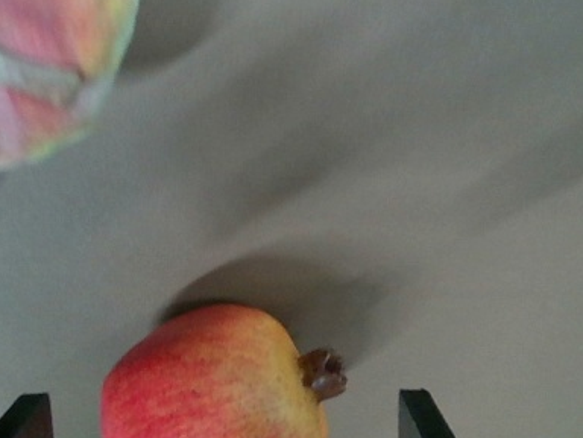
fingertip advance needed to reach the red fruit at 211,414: 0.8 centimeters
